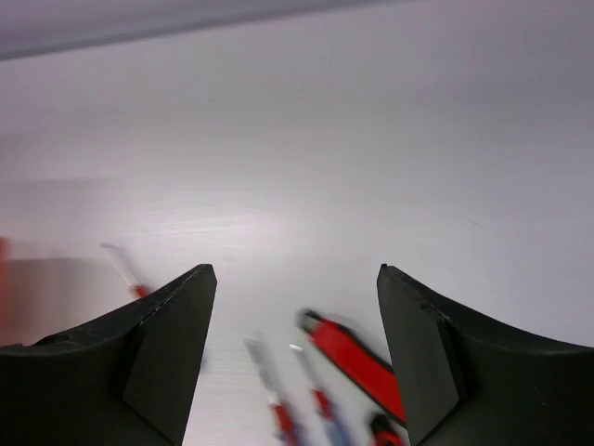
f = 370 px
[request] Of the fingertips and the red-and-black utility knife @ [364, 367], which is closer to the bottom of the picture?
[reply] the red-and-black utility knife @ [364, 367]
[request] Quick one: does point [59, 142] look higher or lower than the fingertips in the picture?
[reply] higher
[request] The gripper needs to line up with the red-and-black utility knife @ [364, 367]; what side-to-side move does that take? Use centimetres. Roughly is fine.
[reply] right 6
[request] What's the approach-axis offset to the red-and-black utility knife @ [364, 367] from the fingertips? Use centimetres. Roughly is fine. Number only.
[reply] 3
